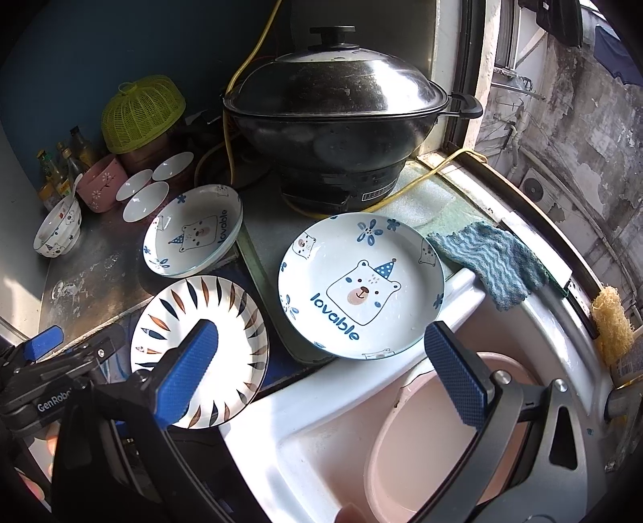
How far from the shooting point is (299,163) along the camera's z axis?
27.7 centimetres

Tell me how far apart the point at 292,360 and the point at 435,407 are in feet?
0.726

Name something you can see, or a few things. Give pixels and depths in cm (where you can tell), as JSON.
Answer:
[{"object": "green mesh food cover", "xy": [141, 113]}, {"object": "large black lidded cooker", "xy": [334, 133], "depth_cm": 21.2}, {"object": "loofah", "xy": [611, 322]}, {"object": "leaf-patterned plate", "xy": [225, 322], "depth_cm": 29.3}, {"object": "pink basin", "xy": [422, 443], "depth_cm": 25.5}, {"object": "blue cloth", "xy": [490, 262], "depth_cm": 28.5}]

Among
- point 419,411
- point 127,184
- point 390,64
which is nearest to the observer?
point 390,64

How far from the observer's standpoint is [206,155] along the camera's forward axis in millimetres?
408

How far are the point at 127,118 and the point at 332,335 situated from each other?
0.606 metres

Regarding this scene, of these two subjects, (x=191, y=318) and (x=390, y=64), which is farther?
(x=191, y=318)

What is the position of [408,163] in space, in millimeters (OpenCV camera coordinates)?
(188, -189, 458)

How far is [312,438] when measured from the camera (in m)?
0.318

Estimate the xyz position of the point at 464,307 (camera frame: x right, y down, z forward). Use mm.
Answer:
(192, 68, 277)

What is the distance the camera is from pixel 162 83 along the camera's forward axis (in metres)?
0.399

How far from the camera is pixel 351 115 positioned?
190 mm

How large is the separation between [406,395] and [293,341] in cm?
16.4

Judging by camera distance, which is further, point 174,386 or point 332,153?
point 332,153

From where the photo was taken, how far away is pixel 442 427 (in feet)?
0.870

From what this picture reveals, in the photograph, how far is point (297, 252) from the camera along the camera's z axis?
0.295 metres

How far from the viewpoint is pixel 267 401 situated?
230 millimetres

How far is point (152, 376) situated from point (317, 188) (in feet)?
0.962
